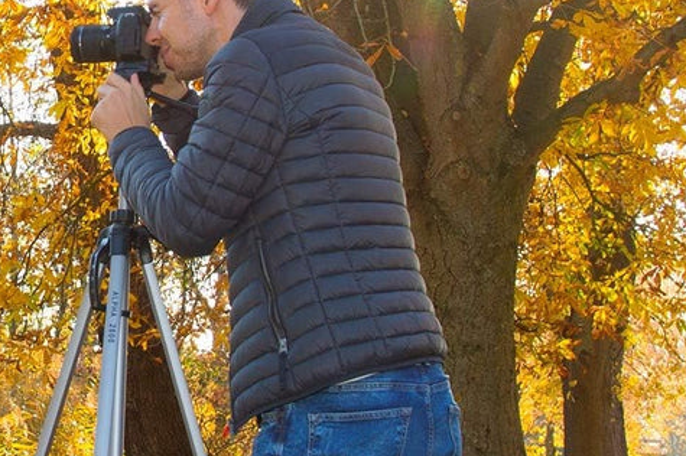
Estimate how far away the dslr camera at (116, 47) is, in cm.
295.9
